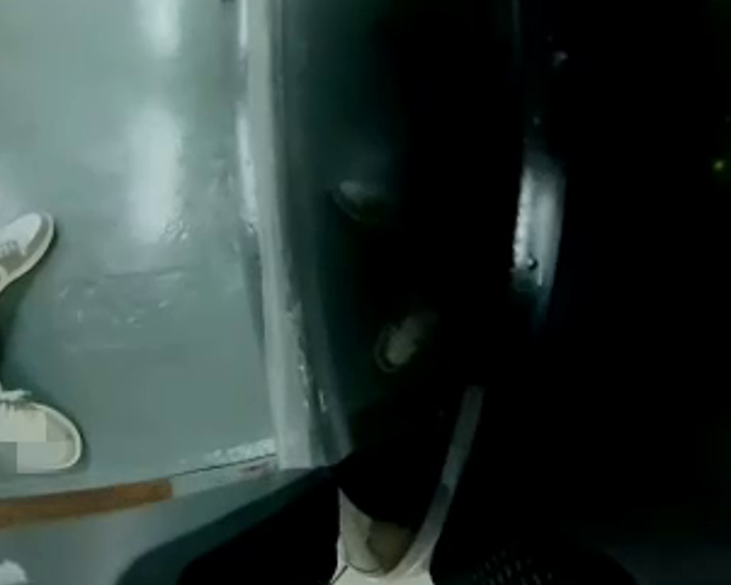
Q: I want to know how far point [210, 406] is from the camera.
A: 58.2 cm
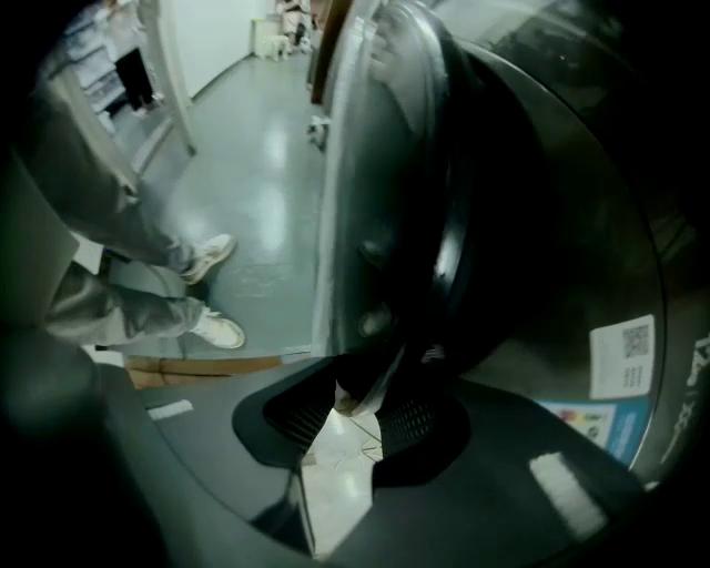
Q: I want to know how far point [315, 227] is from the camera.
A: 74.4 cm
